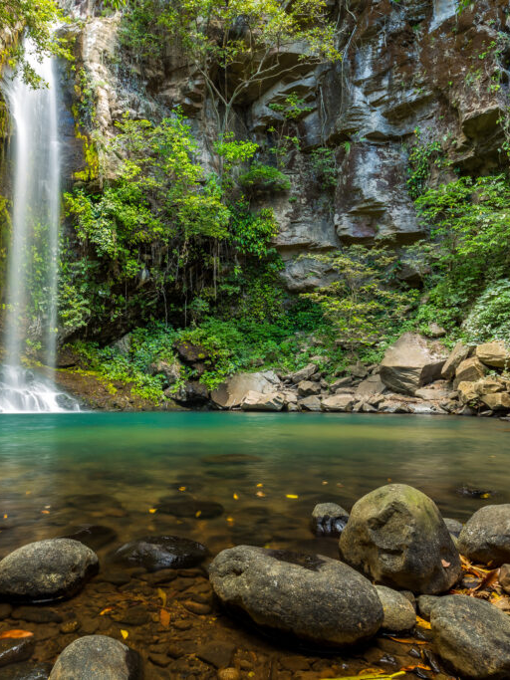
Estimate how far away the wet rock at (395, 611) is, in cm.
171.8
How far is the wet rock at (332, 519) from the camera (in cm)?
277.6
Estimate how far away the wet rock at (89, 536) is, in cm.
265.8
